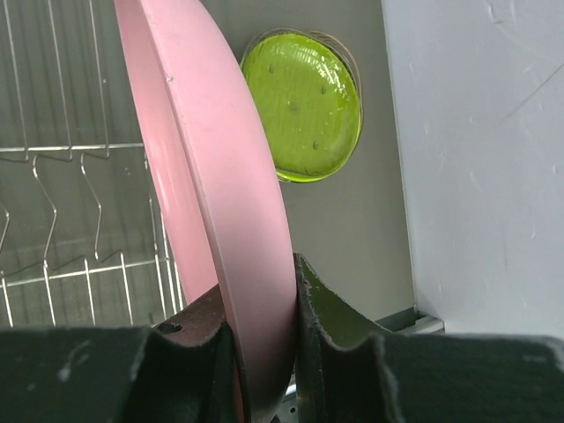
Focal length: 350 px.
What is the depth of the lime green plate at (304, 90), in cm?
35.7
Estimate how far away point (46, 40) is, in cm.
30.3
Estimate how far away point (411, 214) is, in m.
0.50
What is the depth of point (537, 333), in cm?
40.1
